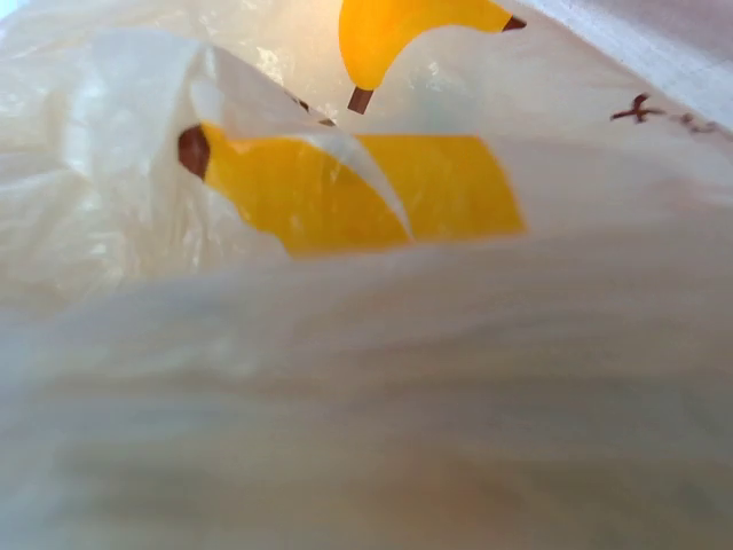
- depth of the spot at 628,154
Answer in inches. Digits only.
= 7.0
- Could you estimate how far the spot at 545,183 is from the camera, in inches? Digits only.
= 7.3
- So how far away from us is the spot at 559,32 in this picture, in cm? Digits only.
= 17.2
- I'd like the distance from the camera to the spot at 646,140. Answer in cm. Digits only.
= 17.5
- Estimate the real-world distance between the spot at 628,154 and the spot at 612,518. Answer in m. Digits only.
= 0.149
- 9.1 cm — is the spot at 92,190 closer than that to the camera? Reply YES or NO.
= NO
